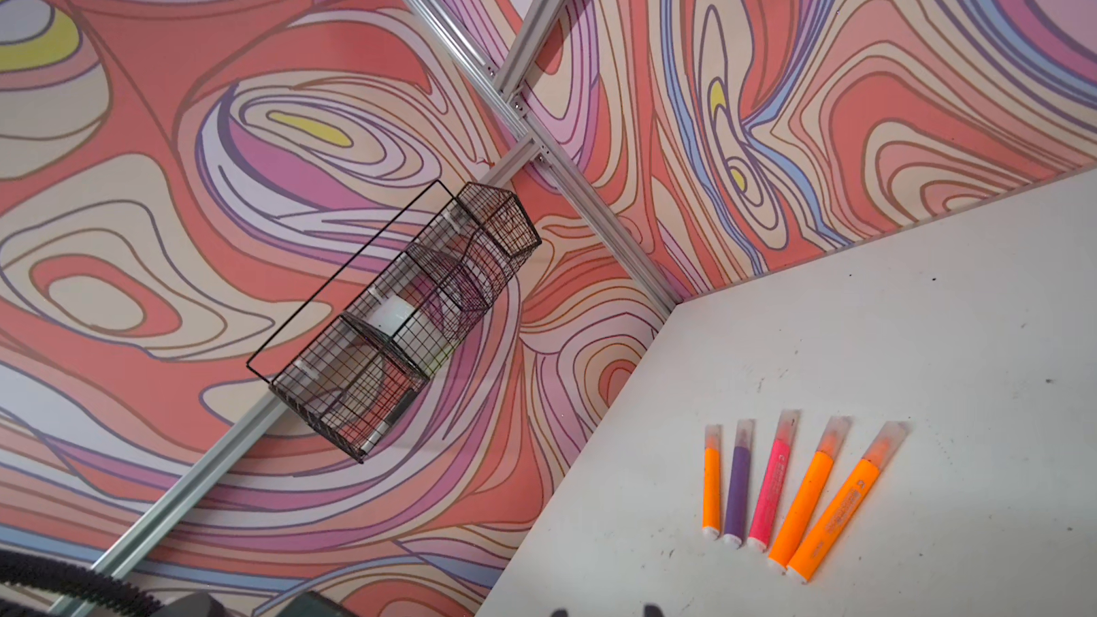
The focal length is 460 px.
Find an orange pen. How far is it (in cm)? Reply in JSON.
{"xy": [841, 509], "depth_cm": 33.0}
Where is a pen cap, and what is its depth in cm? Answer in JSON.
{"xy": [891, 435], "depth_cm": 34.2}
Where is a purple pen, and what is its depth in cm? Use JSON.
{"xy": [737, 495], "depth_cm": 41.5}
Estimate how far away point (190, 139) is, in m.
0.581
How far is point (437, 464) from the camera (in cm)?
69.5
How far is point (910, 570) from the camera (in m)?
0.281
